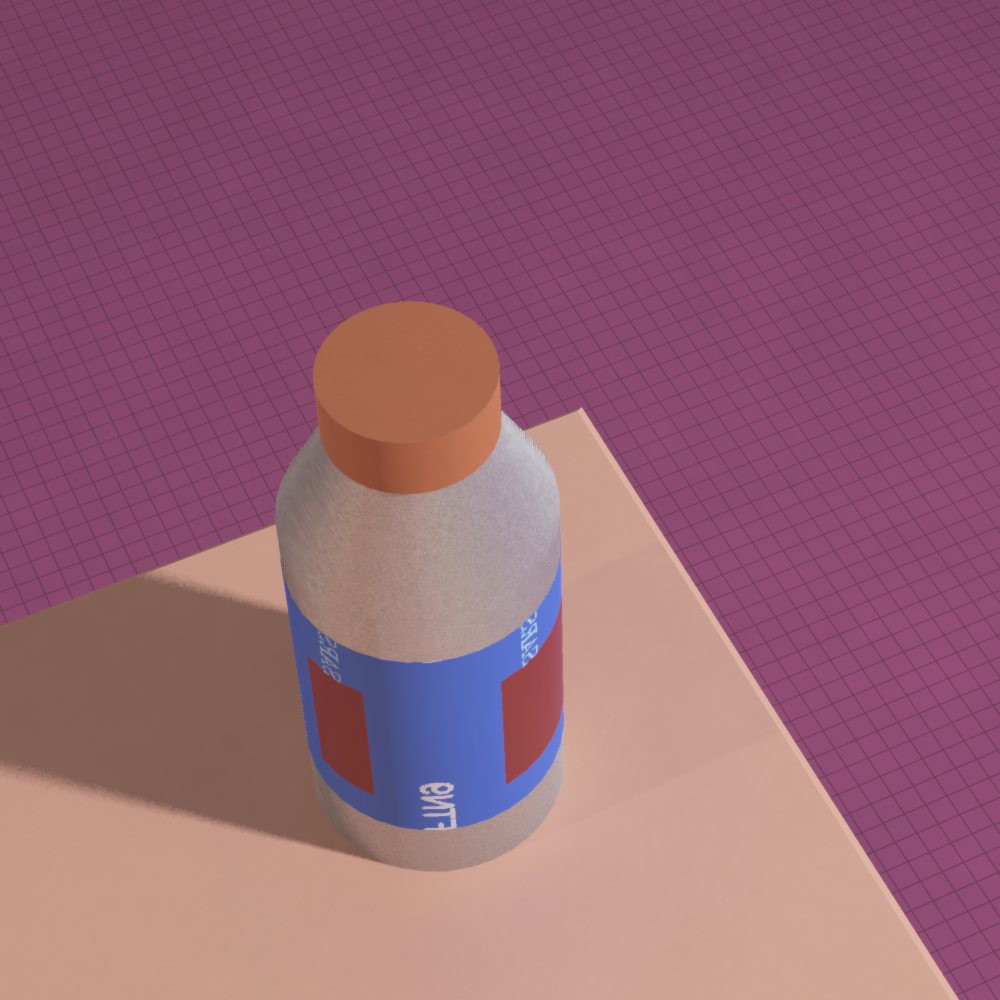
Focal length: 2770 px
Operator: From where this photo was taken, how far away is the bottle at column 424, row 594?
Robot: approx. 45.4 cm
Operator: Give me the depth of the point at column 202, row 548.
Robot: approx. 152.3 cm
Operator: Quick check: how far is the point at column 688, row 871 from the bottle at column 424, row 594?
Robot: approx. 9.6 cm
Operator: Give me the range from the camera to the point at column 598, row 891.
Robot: approx. 51.6 cm
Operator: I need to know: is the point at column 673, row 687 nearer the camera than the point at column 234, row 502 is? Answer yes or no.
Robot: yes
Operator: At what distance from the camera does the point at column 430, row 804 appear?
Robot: approx. 50.1 cm
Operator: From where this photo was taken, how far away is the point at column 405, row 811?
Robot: approx. 50.3 cm
